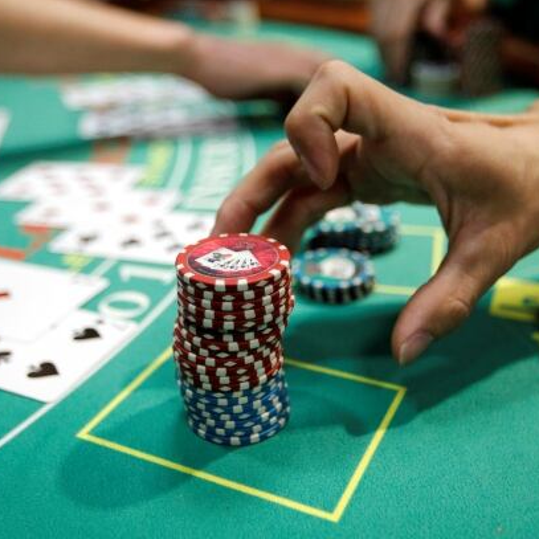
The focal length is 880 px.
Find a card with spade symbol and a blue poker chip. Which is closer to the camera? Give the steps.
Card with spade symbol: pixel (21, 360), depth: about 33.6 cm
Blue poker chip: pixel (239, 436), depth: about 29.1 cm
Comparison: 29.1 < 33.6
Closer to the camera: blue poker chip
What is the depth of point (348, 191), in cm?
35.6
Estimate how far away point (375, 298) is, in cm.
37.7
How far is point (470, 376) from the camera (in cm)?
32.3
